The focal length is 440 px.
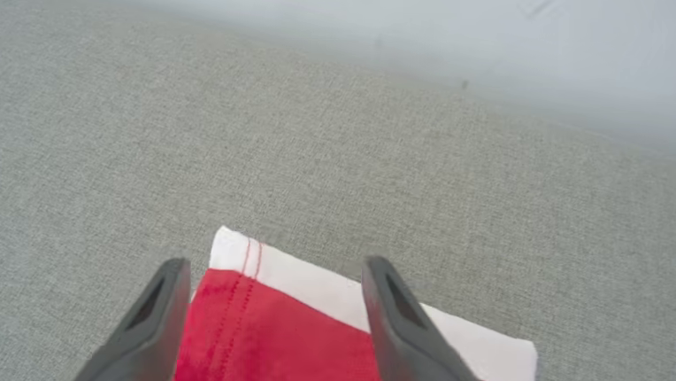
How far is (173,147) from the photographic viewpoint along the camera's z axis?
25.5 cm

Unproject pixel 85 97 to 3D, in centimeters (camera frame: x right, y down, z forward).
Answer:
(-16.6, -6.2, 27.6)

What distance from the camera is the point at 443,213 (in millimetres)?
241

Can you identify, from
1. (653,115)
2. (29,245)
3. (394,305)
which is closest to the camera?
(394,305)

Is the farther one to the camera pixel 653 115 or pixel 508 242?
pixel 653 115

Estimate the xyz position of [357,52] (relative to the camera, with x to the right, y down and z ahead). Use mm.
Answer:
(16, -127, 428)

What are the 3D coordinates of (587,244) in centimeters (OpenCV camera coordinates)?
(13.0, 2.9, 23.6)

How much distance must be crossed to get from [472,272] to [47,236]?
22.9 centimetres

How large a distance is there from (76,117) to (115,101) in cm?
2.6

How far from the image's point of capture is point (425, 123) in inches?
10.99

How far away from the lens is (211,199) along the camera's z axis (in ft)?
0.774

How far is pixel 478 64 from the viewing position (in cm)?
39.9

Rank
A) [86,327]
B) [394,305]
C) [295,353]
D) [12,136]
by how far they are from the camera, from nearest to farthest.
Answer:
[394,305] → [295,353] → [86,327] → [12,136]

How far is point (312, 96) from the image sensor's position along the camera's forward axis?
28.5 cm

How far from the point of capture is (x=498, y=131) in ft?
0.916

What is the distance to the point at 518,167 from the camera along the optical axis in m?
0.264

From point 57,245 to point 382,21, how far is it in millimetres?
310

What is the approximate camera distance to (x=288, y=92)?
286mm

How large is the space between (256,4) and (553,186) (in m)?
0.305

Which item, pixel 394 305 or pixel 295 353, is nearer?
pixel 394 305

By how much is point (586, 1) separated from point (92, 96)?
0.343 metres

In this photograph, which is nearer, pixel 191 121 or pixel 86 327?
pixel 86 327

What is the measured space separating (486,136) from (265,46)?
158 mm
